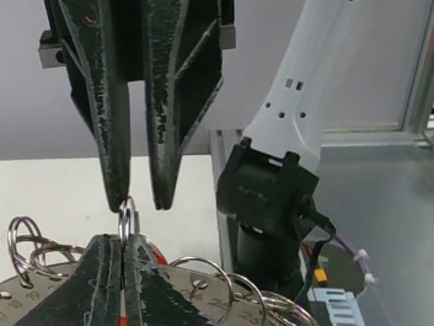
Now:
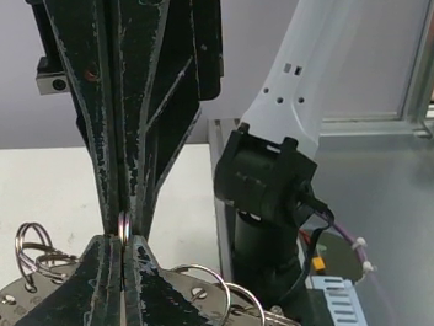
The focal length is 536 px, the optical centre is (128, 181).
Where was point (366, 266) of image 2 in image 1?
[368, 278]
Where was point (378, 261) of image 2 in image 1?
[379, 273]
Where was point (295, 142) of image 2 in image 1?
[297, 156]
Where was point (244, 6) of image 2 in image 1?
[245, 18]
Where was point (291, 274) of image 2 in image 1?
[294, 286]
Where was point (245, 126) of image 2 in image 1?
[247, 140]
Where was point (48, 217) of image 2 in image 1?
[48, 224]
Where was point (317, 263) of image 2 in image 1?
[319, 275]
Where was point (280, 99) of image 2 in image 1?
[282, 113]
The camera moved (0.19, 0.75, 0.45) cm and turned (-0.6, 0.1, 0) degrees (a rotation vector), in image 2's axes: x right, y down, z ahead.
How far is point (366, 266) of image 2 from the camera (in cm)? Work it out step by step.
Same point in image 1: (368, 278)
Lens distortion: small
With the camera's turn undone = (368, 278) rotated by (0.6, -0.1, 0) degrees = (366, 272)
Disparity in y = 272 - 266 = 6 px, too small to triangulate
Estimated depth ~ 54.1 cm
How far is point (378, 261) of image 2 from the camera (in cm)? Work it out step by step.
Same point in image 1: (379, 273)
Lens distortion: small
With the camera's turn undone = (379, 273) rotated by (0.6, -0.1, 0) degrees = (377, 267)
Disparity in y = 267 - 261 = 6 px, too small to triangulate
Estimated depth ~ 55.1 cm
